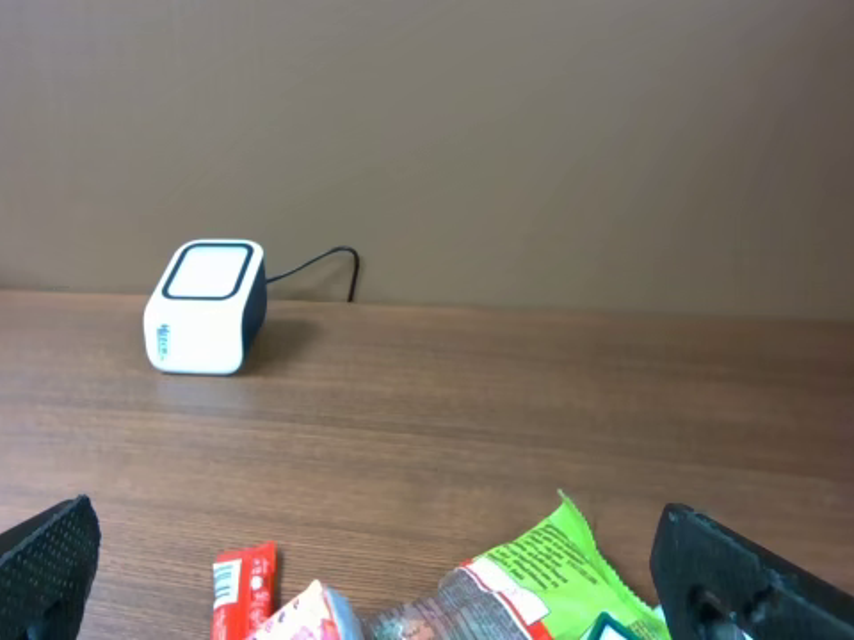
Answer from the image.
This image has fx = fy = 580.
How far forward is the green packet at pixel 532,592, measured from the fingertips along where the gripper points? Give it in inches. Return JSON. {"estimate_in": 4.6}
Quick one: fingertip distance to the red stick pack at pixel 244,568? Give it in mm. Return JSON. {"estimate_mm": 243}
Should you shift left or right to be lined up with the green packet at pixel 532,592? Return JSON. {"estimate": "right"}
